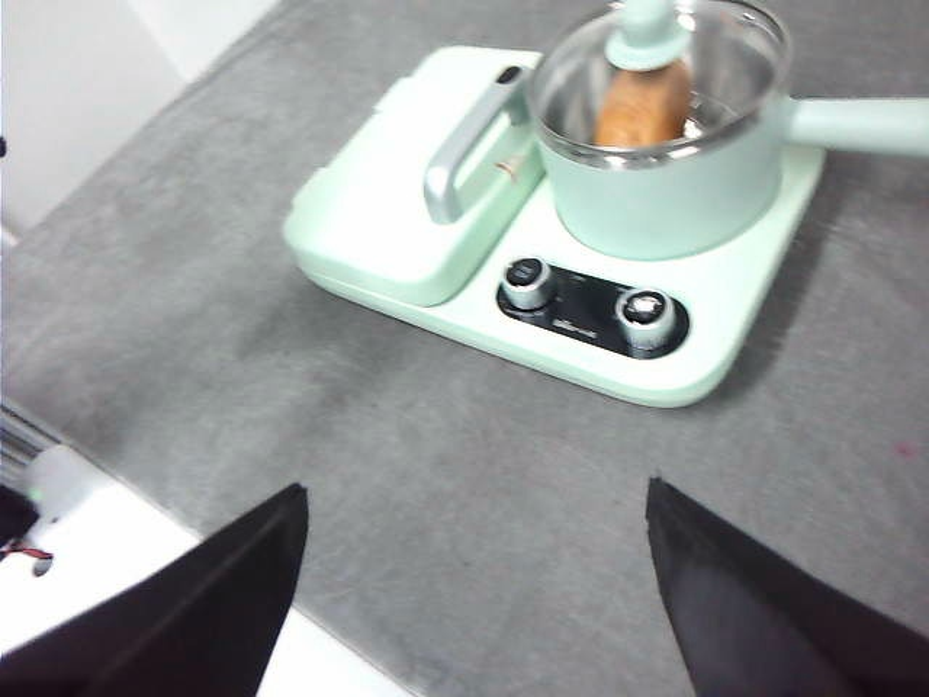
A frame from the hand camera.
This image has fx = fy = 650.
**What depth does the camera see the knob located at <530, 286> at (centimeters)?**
42.9 centimeters

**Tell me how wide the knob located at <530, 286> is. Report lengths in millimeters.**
33 millimeters

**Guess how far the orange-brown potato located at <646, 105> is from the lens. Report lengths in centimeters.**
40.0 centimeters

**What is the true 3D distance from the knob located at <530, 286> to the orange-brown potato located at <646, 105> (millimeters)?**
131 millimeters

